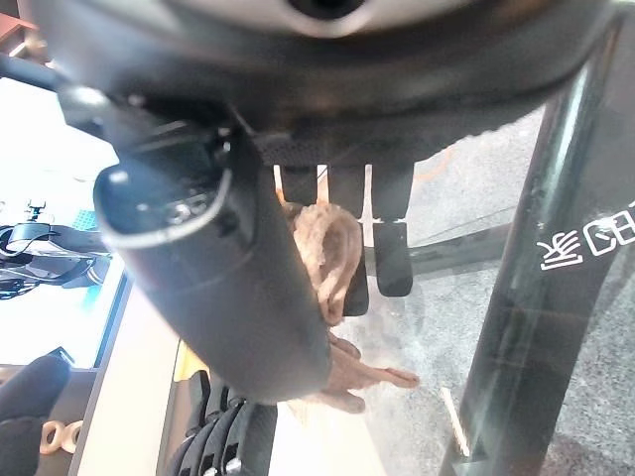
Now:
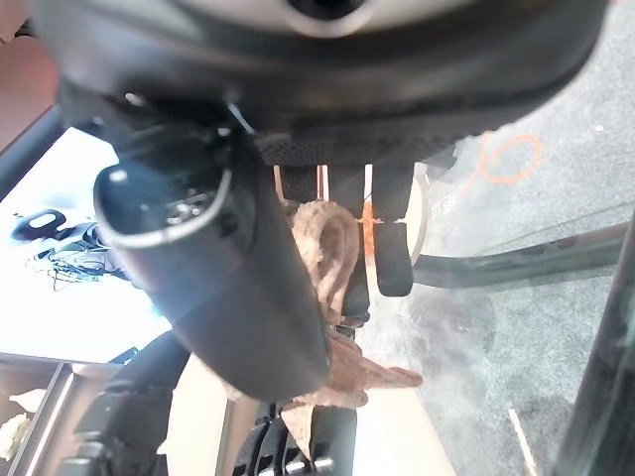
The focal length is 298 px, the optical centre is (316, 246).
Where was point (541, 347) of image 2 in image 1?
[460, 329]
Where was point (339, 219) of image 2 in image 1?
moved
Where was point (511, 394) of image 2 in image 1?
[436, 372]
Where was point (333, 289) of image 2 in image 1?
moved
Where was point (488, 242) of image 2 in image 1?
[420, 234]
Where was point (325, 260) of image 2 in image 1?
moved
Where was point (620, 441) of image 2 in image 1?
[505, 410]
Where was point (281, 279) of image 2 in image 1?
on the gripper
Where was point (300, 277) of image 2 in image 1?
on the gripper
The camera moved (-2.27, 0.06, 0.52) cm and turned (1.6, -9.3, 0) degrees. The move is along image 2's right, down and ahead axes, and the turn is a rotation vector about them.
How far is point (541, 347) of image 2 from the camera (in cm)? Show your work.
In image 1: (460, 329)
Lens distortion: small
Corrected for the turn = (460, 329) rotated by (-1.6, 9.3, 0) degrees = (527, 347)
Disparity in x = 527 - 541 = -14 px
Pixels from centre = 527 - 316 = 211 px
Depth = (focal length * move right - pixels from centre * move ahead) / disparity = (298 * (-2.27) - 211 * 0.52) / (-14) = (-676.46 - 109.72) / (-14) = -786.18 / (-14) = 56.2 cm
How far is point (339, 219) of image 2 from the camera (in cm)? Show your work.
In image 1: it moved, so can't triangulate
Estimated depth ≈ 9.9 cm
